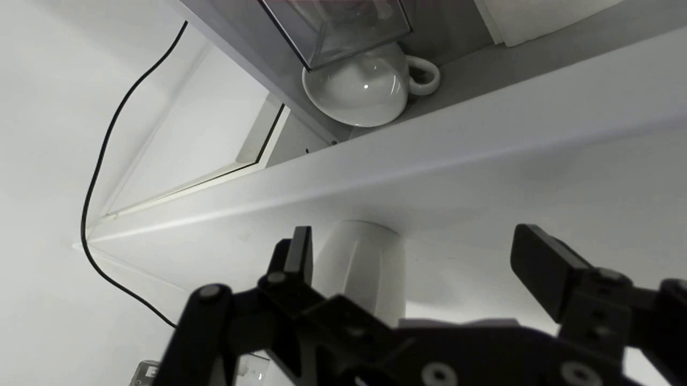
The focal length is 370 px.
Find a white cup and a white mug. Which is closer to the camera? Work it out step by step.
White cup: pixel (359, 88), depth ~ 36.9 cm
White mug: pixel (365, 262), depth ~ 18.1 cm
Compare the depths: 18.1 < 36.9
Answer: white mug
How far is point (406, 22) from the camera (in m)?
0.247
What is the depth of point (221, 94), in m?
0.554
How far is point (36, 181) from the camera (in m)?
0.710
